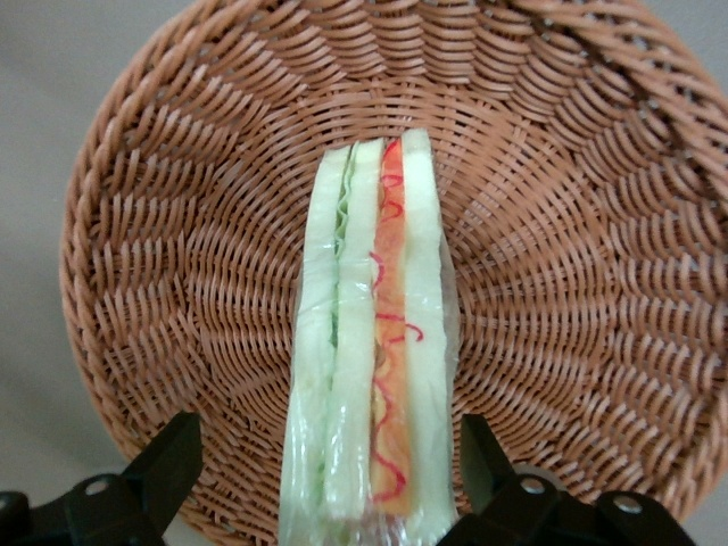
Prompt: Compute the left/right, up/down and forward/back components of the move to the sandwich at pixel (371, 340), in the hand frame. Measure in inches. Positive means right and up and forward.
Response: 0.5, 1.5, -0.9

Prompt: Need the vertical delta between the gripper's pointing axis and the reddish-brown wicker basket at pixel (172, 284) in gripper coordinates. Measure in inches. Positive means up.
Response: 1.5

Prompt: Before grasping the reddish-brown wicker basket at pixel (172, 284), should you move the gripper right? Reply YES or NO.
Response: NO.

Prompt: How far ahead along the tool axis is the reddish-brown wicker basket at pixel (172, 284) from the TCP, in inches?
Response: 3.1

